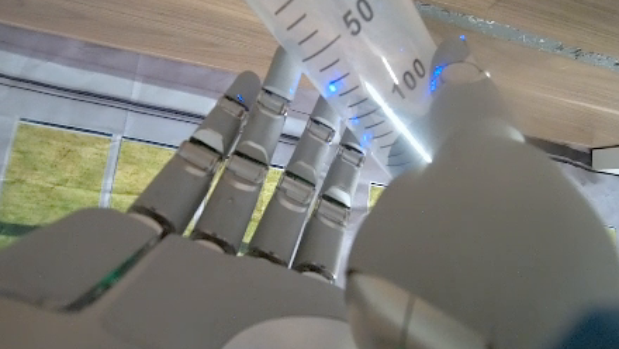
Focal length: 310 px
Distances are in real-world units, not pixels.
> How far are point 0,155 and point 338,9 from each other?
Around 538 mm.
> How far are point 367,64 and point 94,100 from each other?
Around 485 mm.
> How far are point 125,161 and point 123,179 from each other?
Around 25 mm.
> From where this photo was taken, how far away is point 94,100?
Around 457 mm.
